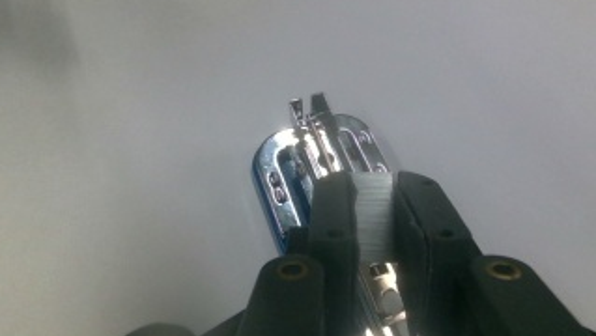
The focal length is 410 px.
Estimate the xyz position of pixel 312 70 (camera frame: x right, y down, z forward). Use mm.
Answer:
(9, -52, 219)

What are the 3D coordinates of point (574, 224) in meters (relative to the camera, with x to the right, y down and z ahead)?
(0.124, 0.025, 0.169)

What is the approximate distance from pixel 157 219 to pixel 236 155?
0.045 meters

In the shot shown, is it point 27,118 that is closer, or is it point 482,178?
point 482,178

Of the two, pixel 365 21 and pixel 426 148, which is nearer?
pixel 426 148

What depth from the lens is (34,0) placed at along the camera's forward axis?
0.832 ft

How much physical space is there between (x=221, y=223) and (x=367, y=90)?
10.0 centimetres

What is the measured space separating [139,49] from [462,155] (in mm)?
181

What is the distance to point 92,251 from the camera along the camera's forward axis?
179 millimetres

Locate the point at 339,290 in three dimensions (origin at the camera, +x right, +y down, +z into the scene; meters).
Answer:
(0.008, 0.023, 0.074)

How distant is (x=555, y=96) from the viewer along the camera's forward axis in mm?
202

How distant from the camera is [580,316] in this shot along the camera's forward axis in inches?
5.97

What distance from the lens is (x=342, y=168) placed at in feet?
0.510

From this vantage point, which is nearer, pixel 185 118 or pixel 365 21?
pixel 185 118

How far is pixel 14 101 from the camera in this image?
0.719 ft

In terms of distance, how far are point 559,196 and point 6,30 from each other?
304 mm

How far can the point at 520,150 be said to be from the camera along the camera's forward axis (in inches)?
7.43

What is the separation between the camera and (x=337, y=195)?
9.2 cm

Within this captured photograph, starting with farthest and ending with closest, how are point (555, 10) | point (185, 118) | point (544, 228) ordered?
1. point (555, 10)
2. point (185, 118)
3. point (544, 228)

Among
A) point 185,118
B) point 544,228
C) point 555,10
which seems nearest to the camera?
point 544,228

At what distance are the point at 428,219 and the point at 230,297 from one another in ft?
0.361

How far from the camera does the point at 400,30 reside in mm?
229
